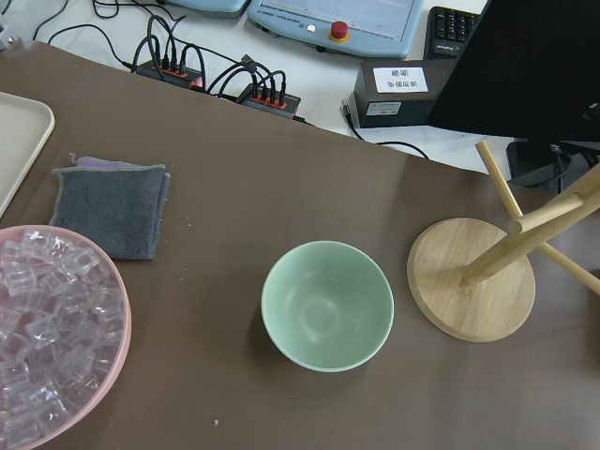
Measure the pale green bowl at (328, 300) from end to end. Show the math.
Physical size: about 13.3 cm
Edges: (262, 306), (393, 306)
Size in pixels = 393 - 262 = 131 px
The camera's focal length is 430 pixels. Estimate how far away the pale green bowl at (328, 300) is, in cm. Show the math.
Distance from the camera = focal length * physical size / size in pixels = 430 * 13.3 / 131 = 43.7 cm
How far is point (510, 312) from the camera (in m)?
0.49
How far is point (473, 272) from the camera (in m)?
0.48
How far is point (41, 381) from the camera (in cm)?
39.5
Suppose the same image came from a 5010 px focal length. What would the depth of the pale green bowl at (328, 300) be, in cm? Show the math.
Distance from the camera = focal length * physical size / size in pixels = 5010 * 13.3 / 131 = 508.6 cm
